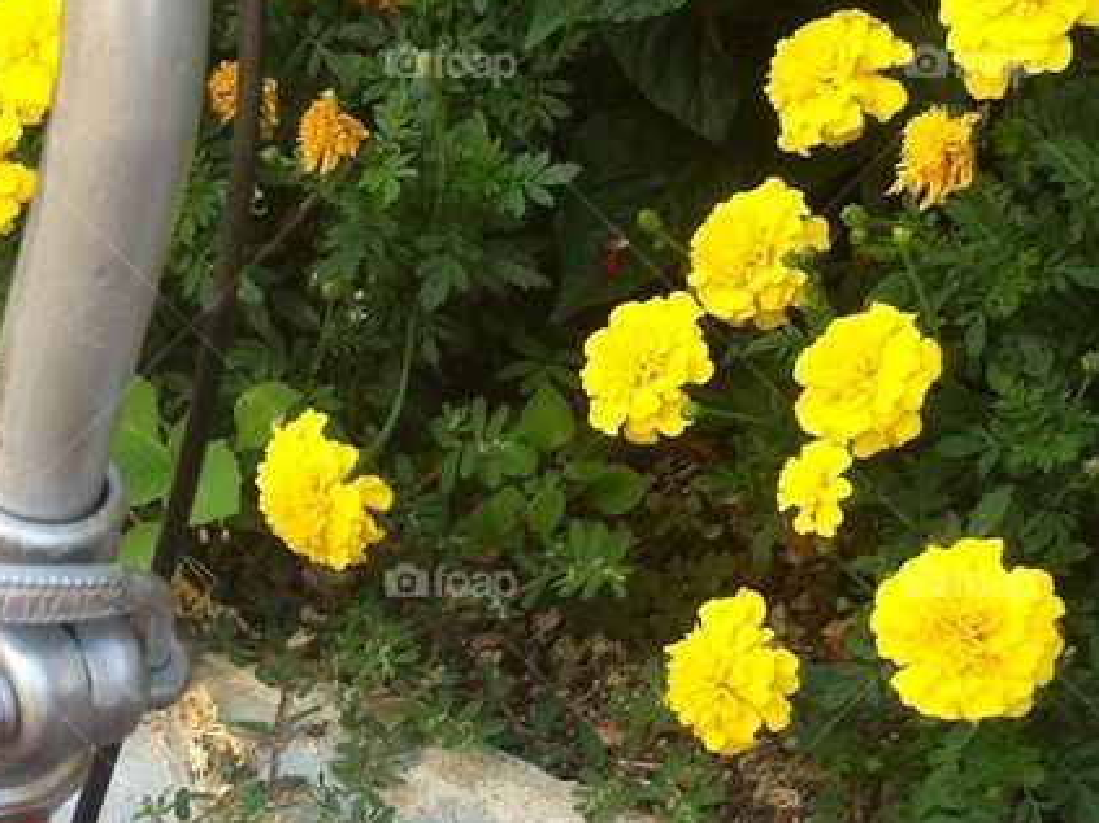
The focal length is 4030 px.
From this photo, how wide is the yellow marigold flower located at (967, 632)?
4.1 cm
Need depth of the yellow marigold flower located at (967, 632) from the camera.
87.4 cm
